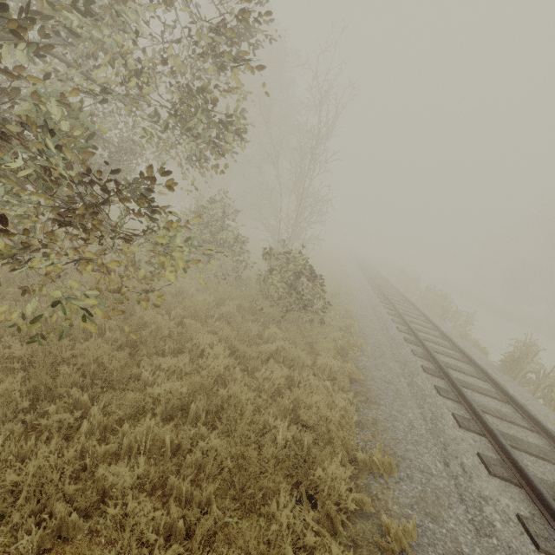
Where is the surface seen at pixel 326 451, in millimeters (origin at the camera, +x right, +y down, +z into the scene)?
(633, 2246, 3584)

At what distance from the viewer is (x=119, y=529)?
8.31 feet

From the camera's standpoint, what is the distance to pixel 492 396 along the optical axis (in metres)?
6.68

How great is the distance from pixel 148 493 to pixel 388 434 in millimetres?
3552

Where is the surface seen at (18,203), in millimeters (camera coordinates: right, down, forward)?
(-3567, -1022, 3824)

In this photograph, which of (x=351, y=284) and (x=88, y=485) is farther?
(x=351, y=284)

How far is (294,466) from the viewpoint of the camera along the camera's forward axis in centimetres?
401

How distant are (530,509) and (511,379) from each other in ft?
22.7

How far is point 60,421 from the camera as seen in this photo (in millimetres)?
3574

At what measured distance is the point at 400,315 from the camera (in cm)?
1166

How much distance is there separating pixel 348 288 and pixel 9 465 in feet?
42.4

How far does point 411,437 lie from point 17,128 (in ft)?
23.1

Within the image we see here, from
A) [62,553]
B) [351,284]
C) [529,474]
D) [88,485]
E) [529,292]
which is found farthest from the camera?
[529,292]

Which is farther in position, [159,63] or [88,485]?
[159,63]

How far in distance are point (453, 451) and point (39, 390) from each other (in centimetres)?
599

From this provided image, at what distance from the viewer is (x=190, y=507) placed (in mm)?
3088

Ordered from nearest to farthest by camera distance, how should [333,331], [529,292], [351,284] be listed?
[333,331], [351,284], [529,292]

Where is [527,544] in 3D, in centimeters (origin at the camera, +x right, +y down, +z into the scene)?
(282, 300, 312)

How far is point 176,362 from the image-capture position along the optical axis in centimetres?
477

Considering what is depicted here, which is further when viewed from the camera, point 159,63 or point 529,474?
point 159,63

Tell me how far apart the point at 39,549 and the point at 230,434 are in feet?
6.73

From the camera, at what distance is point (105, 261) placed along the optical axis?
8289 mm
